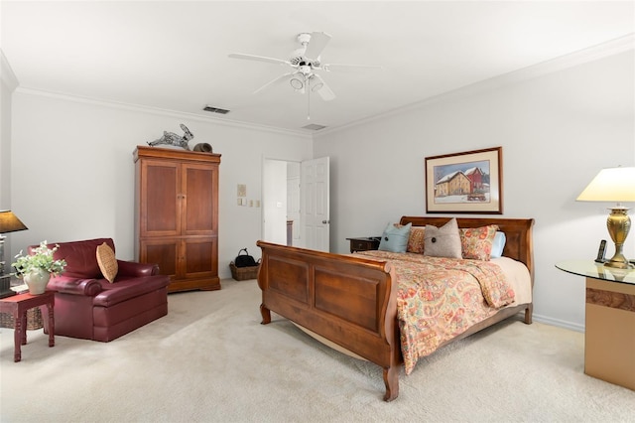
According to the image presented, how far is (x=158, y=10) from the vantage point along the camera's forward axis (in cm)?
256

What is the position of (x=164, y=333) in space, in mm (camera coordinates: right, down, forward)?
(-1446, 1146, 3303)

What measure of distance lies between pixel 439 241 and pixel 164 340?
113 inches

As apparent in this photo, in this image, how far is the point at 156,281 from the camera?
3.68 m

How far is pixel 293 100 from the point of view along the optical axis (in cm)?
475

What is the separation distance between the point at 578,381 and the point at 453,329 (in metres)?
0.85

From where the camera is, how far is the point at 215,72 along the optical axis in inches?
148

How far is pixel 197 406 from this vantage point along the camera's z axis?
2090 mm

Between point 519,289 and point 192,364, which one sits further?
point 519,289

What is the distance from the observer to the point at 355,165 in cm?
585

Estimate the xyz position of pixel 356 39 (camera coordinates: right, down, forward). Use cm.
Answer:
(34, -147, 300)

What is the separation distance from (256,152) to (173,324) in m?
3.39

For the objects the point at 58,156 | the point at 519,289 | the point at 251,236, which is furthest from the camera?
the point at 251,236

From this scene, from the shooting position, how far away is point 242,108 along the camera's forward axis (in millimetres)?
5102

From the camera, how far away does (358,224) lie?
5793 millimetres

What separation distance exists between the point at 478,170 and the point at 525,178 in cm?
53

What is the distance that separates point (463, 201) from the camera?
427 cm

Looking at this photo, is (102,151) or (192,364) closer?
(192,364)

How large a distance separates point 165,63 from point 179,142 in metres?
1.76

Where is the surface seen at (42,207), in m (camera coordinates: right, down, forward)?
(-3.45, -0.06, 4.39)

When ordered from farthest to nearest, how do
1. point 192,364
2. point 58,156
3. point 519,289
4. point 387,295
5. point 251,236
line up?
point 251,236
point 58,156
point 519,289
point 192,364
point 387,295

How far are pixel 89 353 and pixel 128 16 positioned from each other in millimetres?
2655

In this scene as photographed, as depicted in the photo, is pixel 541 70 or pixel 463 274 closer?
pixel 463 274
